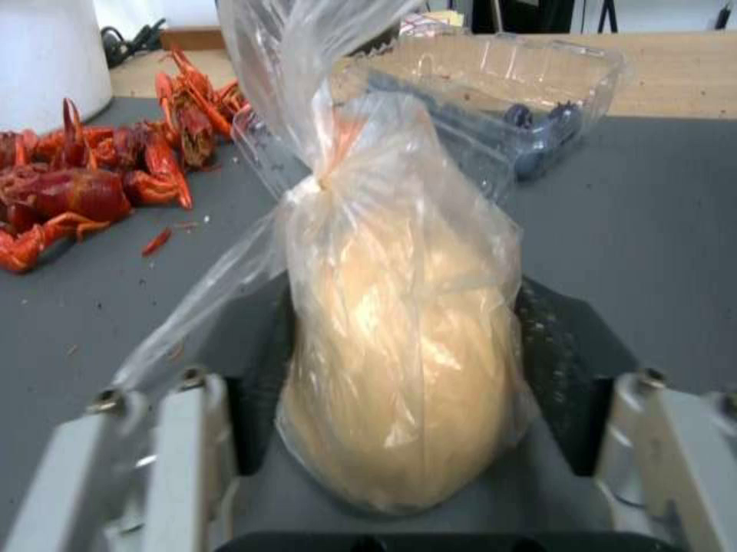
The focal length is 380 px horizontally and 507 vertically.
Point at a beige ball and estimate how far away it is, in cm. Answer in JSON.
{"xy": [398, 397], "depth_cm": 9.6}
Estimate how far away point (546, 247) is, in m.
0.193
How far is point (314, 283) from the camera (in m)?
0.106
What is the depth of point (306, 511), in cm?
11.7
